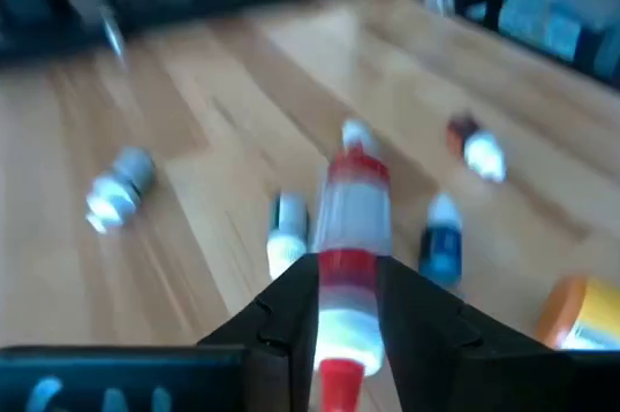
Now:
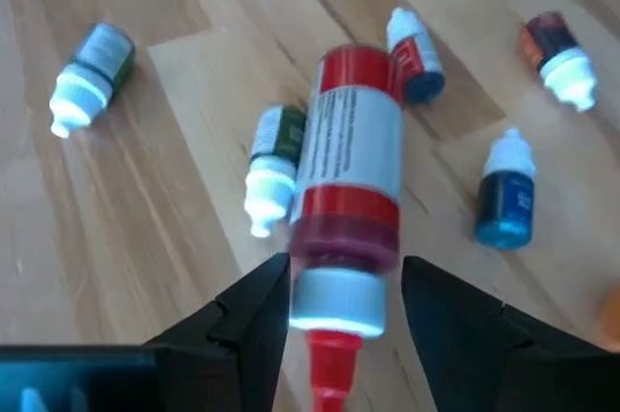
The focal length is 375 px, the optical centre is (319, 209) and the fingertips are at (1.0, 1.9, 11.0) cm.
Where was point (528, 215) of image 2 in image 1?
[458, 258]
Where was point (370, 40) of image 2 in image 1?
[331, 144]
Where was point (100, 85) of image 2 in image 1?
[132, 196]
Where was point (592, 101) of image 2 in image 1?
[504, 171]
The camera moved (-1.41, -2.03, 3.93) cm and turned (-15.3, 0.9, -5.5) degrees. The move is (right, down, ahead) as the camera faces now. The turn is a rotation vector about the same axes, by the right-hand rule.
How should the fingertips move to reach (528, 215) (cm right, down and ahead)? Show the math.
In image 1: (458, 258)
Lens distortion: small
Without the rotation = (458, 258) rotated by (15.3, -0.9, 5.5) degrees = (450, 170)
Parallax in x = 450 - 528 = -78 px
Pixels from centre = 450 - 319 = 131 px
Depth = (focal length * move right - pixels from centre * move ahead) / parallax = (375 * (-1.41) - 131 * 3.93) / (-78) = (-528.75 - 514.83) / (-78) = -1043.58 / (-78) = 13.4 cm
Right of the camera = (x - centre x) * depth / focal length = (528 - 319) * 13.4 / 375 = 7.5 cm
Down from the camera = (y - centre y) * depth / focal length = (215 - 209) * 13.4 / 375 = 0.2 cm
Offset = (right, down, depth) - fingertips = (7.5, 0.2, 13.4) - (1.0, 1.9, 11.0) = (6.5, -1.7, 2.4) cm
Is that point where the fingertips would close? no
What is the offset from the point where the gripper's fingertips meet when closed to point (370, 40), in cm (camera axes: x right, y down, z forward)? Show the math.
In image 1: (331, 144)
Lens distortion: small
Without the rotation = (331, 144) rotated by (15.3, -0.9, 5.5) degrees = (338, 35)
Parallax in x = 338 - 370 = -32 px
Pixels from centre = 338 - 319 = 19 px
Depth = (focal length * move right - pixels from centre * move ahead) / parallax = (375 * (-1.41) - 19 * 3.93) / (-32) = (-528.75 - 74.67) / (-32) = -603.42 / (-32) = 18.9 cm
Right of the camera = (x - centre x) * depth / focal length = (370 - 319) * 18.9 / 375 = 2.6 cm
Down from the camera = (y - centre y) * depth / focal length = (40 - 209) * 18.9 / 375 = -8.5 cm
Offset = (right, down, depth) - fingertips = (2.6, -8.5, 18.9) - (1.0, 1.9, 11.0) = (1.6, -10.4, 7.9) cm
Is that point where the fingertips would close? no
